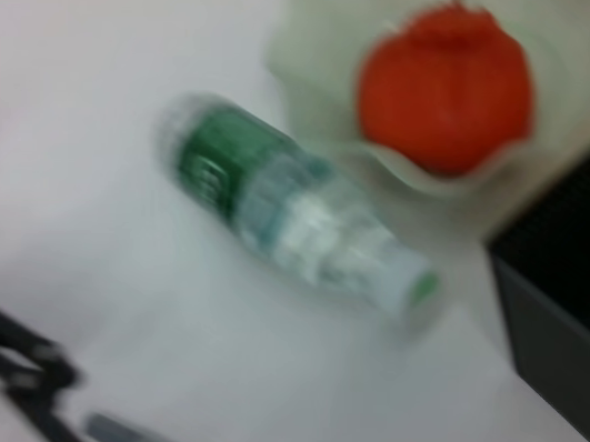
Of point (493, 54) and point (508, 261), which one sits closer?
point (508, 261)

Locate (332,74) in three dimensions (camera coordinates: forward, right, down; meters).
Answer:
(0.373, 0.021, -0.081)

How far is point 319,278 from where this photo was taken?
322 mm

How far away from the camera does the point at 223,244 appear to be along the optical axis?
0.388 m

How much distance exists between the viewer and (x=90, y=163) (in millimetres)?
462

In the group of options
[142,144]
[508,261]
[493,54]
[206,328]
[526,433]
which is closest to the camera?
[508,261]

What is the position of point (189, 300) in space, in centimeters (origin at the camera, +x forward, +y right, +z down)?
(37.5, -5.9, 4.4)

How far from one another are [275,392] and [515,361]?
11.5cm

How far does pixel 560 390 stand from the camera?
0.254 metres

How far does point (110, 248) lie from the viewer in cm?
41.5

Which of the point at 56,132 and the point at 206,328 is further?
the point at 56,132

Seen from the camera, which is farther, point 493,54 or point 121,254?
point 121,254

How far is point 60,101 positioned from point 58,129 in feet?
0.094

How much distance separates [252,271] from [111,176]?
13.7cm

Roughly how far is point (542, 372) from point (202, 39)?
34.5cm

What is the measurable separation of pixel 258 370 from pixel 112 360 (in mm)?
87

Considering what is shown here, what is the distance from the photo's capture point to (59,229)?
1.438ft

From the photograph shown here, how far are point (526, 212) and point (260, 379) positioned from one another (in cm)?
17.2

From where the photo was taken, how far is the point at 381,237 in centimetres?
31.0

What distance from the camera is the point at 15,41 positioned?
22.56 inches

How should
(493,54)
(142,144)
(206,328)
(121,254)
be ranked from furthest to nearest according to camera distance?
(142,144), (121,254), (206,328), (493,54)

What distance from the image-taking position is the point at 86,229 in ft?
1.413

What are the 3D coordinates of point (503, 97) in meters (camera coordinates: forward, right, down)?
(0.313, 0.097, -0.058)
